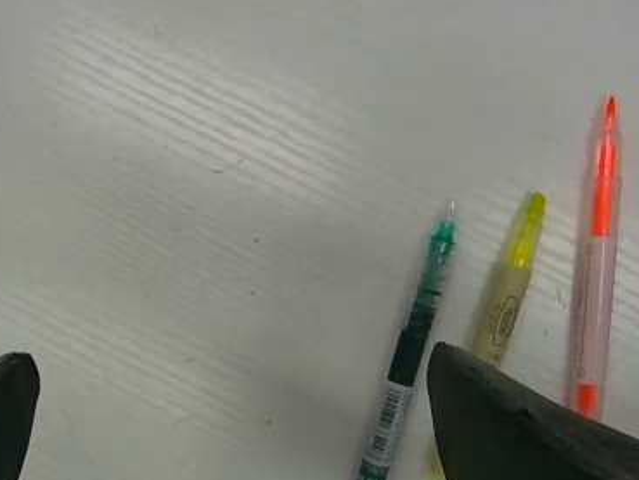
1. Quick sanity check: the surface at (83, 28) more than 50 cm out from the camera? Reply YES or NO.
NO
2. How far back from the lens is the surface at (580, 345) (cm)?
23.4 cm
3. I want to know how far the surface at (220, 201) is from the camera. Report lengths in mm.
246 mm
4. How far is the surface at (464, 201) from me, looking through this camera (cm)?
23.8 cm
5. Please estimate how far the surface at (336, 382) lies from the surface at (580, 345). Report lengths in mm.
82 mm
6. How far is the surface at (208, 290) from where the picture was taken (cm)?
24.7 cm
